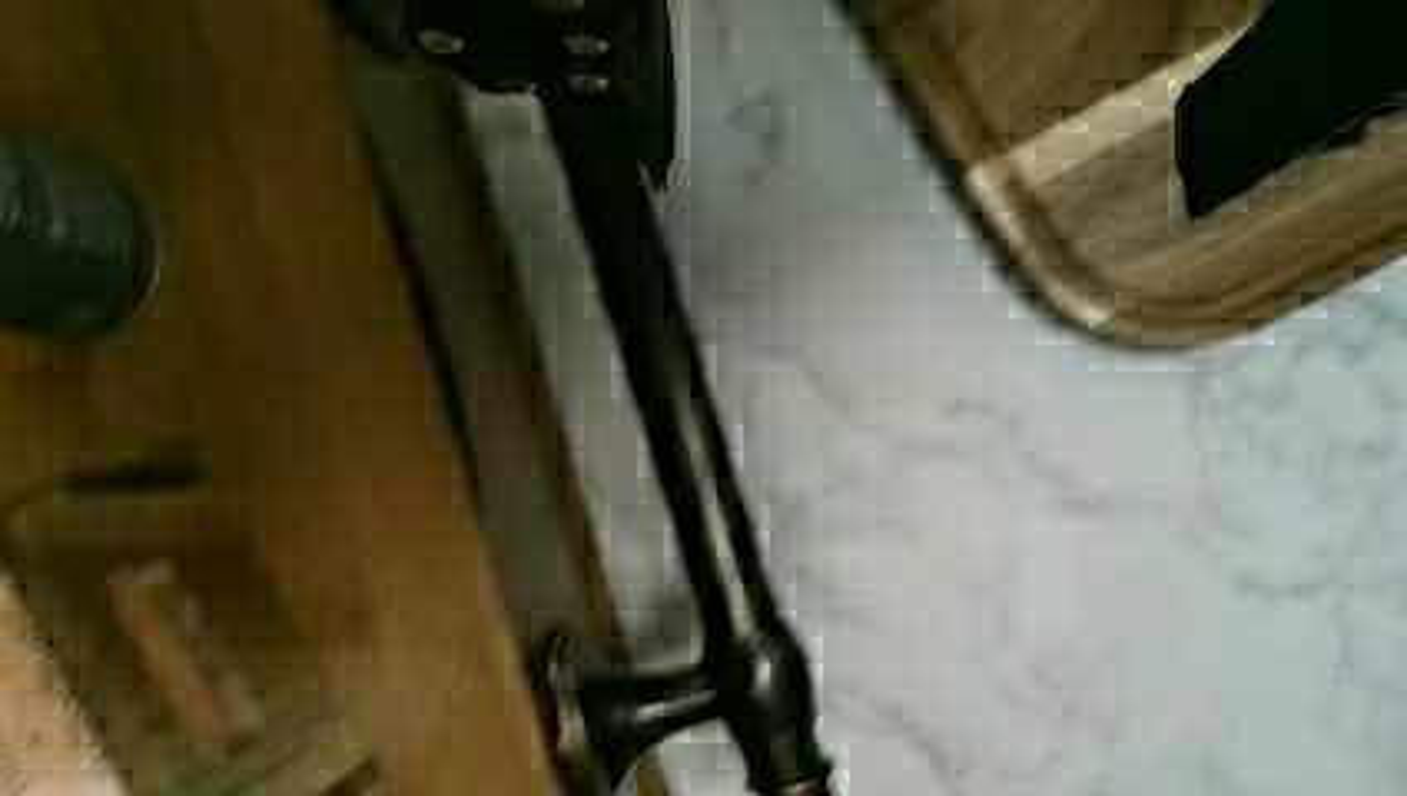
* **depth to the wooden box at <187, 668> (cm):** 18.5
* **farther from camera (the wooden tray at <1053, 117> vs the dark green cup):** wooden tray
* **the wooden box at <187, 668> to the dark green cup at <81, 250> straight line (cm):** 8.5
